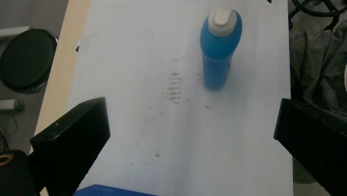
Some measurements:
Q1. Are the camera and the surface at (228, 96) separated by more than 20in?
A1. No.

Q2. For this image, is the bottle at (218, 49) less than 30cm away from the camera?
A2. Yes.

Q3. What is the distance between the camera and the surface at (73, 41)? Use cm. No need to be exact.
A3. 51cm.

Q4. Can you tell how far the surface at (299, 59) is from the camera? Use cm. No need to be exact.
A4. 48cm.

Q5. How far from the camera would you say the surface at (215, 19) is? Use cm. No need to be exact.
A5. 20cm.

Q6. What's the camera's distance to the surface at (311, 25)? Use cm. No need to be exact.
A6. 106cm.

